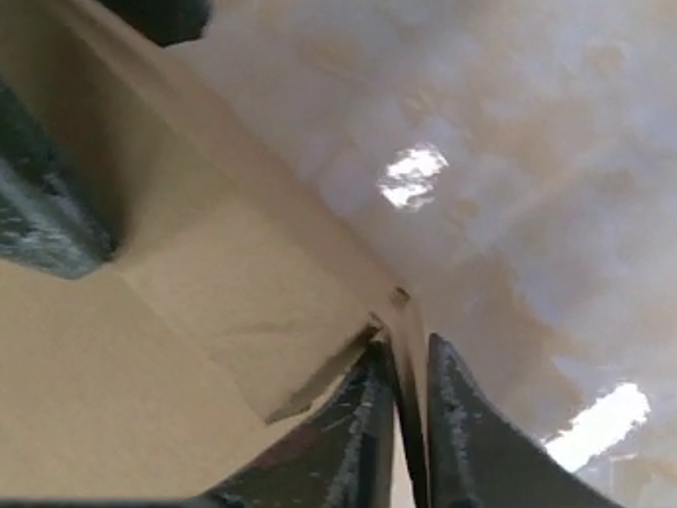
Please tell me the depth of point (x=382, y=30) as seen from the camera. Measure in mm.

198

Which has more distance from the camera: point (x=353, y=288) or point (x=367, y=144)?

point (x=367, y=144)

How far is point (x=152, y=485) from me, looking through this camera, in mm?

227

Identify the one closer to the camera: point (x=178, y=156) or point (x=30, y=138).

point (x=30, y=138)

